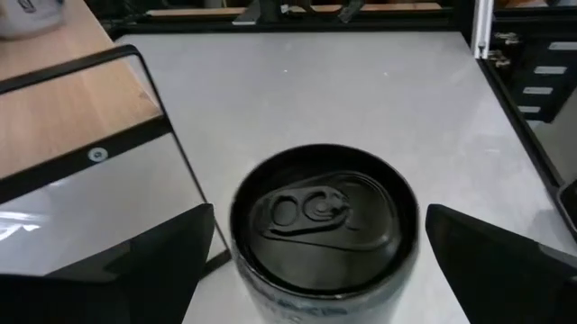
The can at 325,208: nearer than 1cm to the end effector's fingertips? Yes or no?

no

